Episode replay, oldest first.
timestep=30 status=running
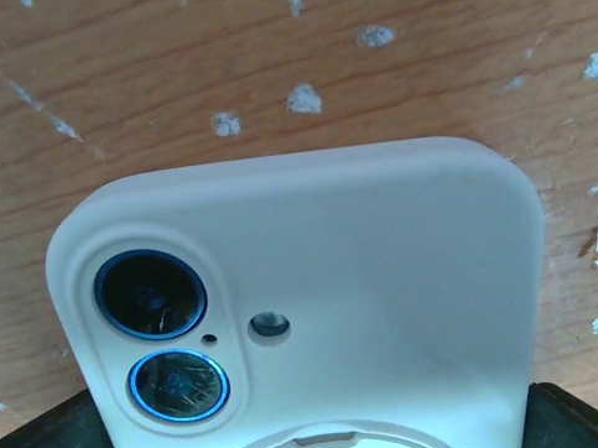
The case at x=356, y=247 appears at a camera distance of 2.9 in.
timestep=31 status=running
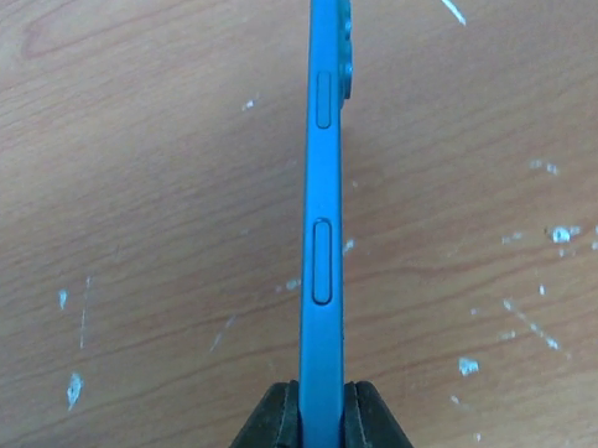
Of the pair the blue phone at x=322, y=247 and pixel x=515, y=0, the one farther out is pixel x=515, y=0.
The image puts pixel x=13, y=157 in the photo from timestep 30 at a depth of 3.0 in.
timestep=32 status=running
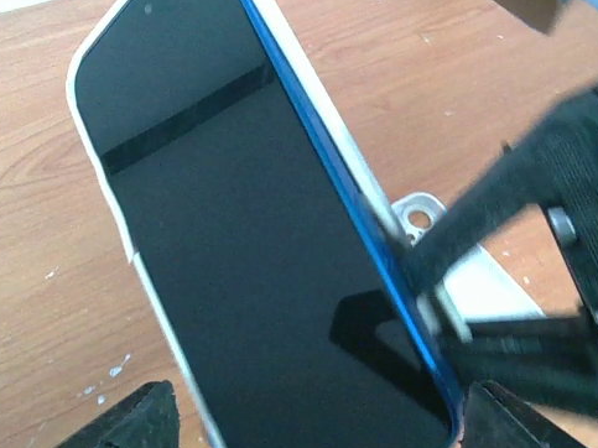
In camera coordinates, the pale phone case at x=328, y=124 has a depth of 4.8 in.
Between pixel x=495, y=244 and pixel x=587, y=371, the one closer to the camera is pixel x=587, y=371.
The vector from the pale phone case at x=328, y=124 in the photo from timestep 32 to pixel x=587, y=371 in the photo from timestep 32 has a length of 3.1 in.
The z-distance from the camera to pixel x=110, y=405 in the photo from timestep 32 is 10.5 in.
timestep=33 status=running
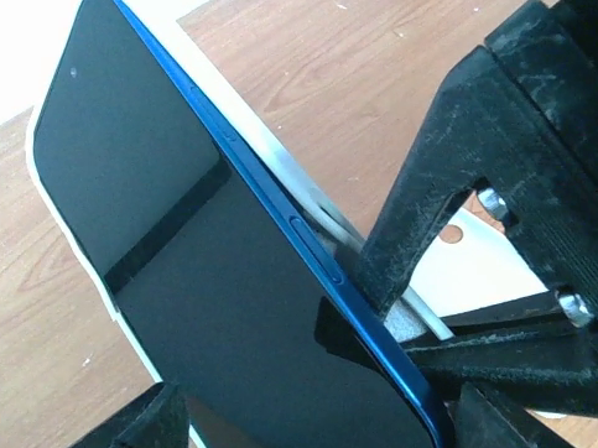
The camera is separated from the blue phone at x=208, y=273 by 4.9 in.
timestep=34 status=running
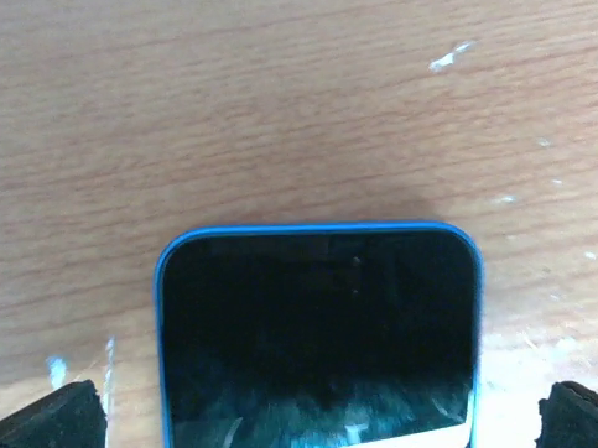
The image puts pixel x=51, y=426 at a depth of 3.1 in.
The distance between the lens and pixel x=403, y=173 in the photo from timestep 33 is 3.4 in.
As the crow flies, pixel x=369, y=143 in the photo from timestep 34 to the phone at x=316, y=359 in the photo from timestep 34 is 2.0 in.
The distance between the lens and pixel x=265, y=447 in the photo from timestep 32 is 5.2 in.
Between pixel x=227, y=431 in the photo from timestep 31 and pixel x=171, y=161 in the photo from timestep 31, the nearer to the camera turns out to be pixel x=227, y=431 in the photo from timestep 31.
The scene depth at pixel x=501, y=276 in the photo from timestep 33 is 11.8 in.
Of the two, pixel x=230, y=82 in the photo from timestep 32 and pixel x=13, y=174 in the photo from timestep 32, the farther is pixel x=13, y=174 in the photo from timestep 32.
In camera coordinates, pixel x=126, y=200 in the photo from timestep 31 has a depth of 8.4 in.
